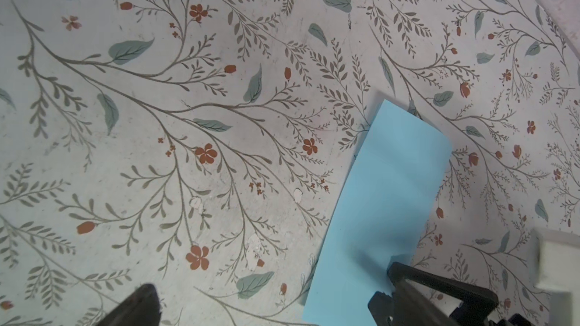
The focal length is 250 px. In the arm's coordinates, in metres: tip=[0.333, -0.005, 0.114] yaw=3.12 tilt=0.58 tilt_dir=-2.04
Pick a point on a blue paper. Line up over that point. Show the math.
Blue paper: pixel (386, 201)
Going straight down, the gripper lands at: (238, 231)
Gap right in the picture ≈ 0.145 m
Gap up in the picture ≈ 0.017 m
Picture right, in the arm's axes = (cos(yaw), sin(yaw)) = (cos(3.12), sin(3.12)) = (-1.000, 0.022)
Picture up, in the arm's axes = (-sin(yaw), cos(yaw)) = (-0.022, -1.000)
Move = gap right · picture right + gap up · picture up = 0.145 · (-1.000, 0.022) + 0.017 · (-0.022, -1.000) = (-0.145, -0.014) m
Target = tip + move = (0.333, -0.005) + (-0.145, -0.014) = (0.188, -0.019) m
Length of the move = √((-0.145)² + (-0.014)²) = 0.146 m
Lined up to begin with (within 0.02 m)? 0.146 ≥ 0.02, so no
